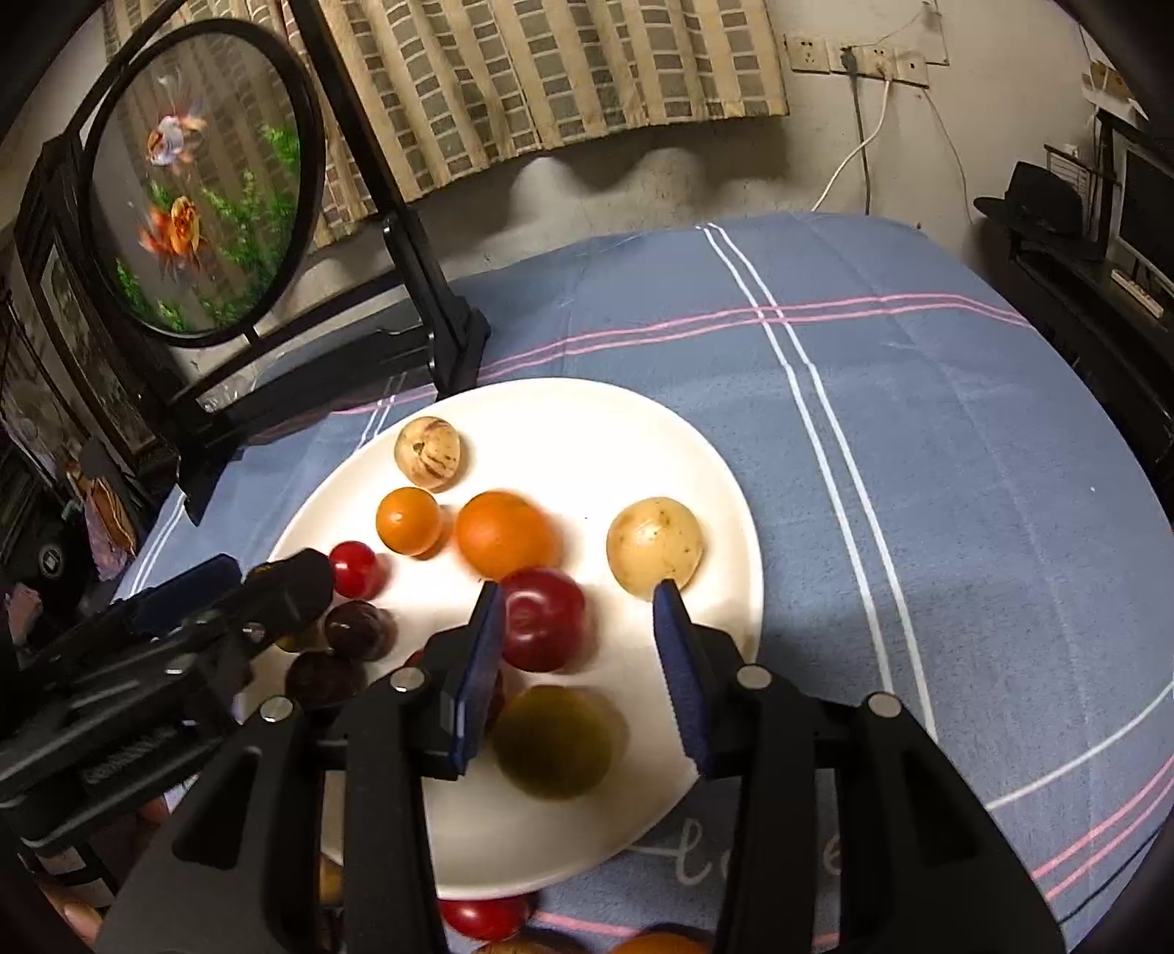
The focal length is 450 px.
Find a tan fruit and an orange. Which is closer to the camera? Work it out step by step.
Tan fruit: at (430, 442), depth ~ 24.0 cm
Orange: at (503, 534), depth ~ 17.5 cm
Comparison: 17.5 < 24.0
Closer to the camera: orange
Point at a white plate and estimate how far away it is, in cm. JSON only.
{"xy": [585, 448], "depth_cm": 22.7}
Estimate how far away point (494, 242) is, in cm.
86.9
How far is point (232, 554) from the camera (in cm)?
27.6
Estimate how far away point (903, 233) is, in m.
0.309
